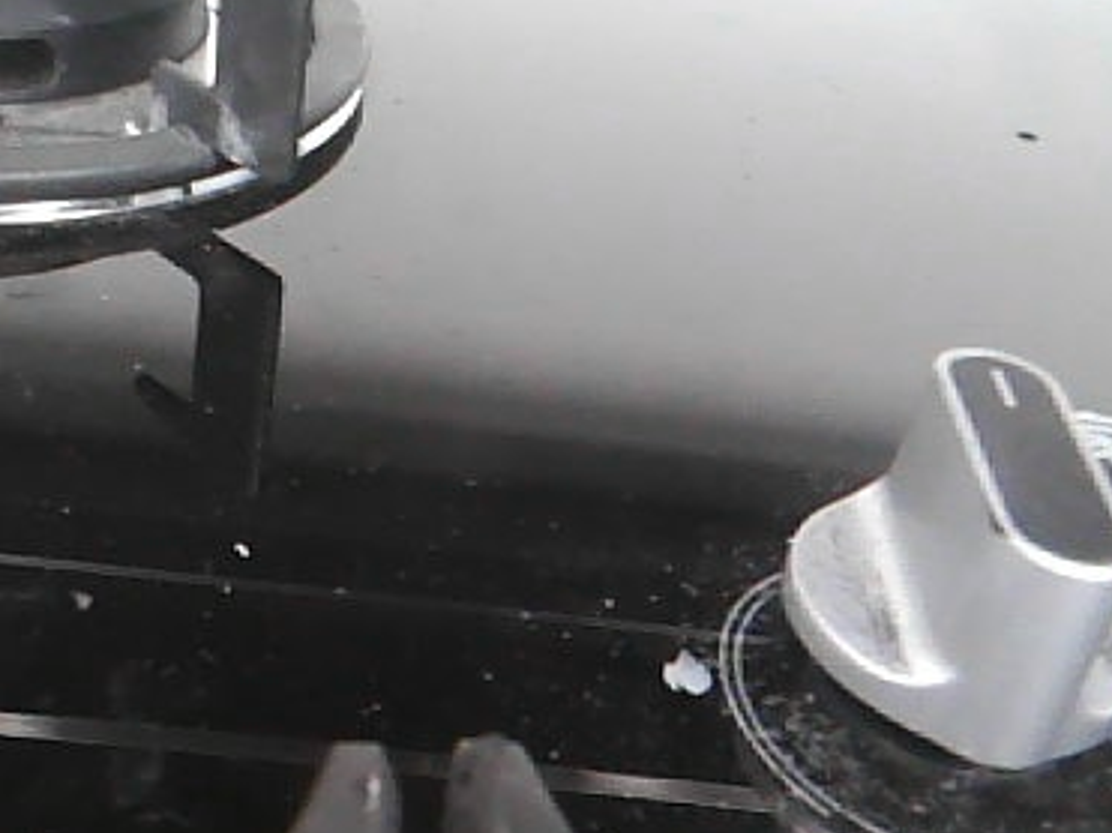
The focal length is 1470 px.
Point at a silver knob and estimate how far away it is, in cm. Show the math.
Pixel: (957, 588)
Endpoints: (888, 715), (1092, 464)
Size in pixels = sqrt((1092 - 888)**2 + (715 - 464)**2) = 323 px
Actual size ~ 3.6 cm
Distance = focal length * actual size / size in pixels = 1470 * 3.6 / 323 = 16.4 cm
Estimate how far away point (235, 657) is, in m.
0.18
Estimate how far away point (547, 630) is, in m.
0.19
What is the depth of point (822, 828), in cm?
16.8
